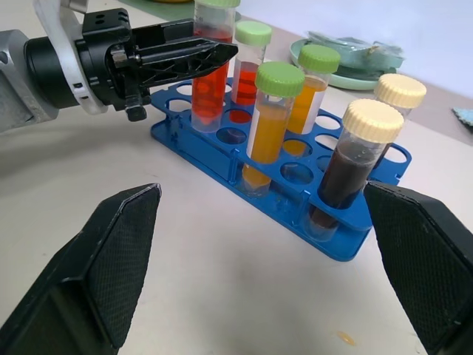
If you crop this photo from the bottom edge upward, is the ribbed matt green cap at pixel (255,33) the last of the two to be cut away, compared with the cream cap at pixel (372,120)?
A. no
B. yes
Answer:
B
Suppose the cream cap at pixel (372,120) moved straight down the image without any sideways drift. Would it end up in the left half of the frame?
A. yes
B. no
Answer:
B
Interpolating halfway from the ribbed matt green cap at pixel (255,33) toward the cream cap at pixel (372,120), is the new point to the right or left of where you started?
A. left
B. right
Answer:
B
Of the statements the cream cap at pixel (372,120) is nearer or the ribbed matt green cap at pixel (255,33) is nearer, regarding closeness to the lens, which one is an error?
A. the cream cap is nearer
B. the ribbed matt green cap is nearer
Answer:
B
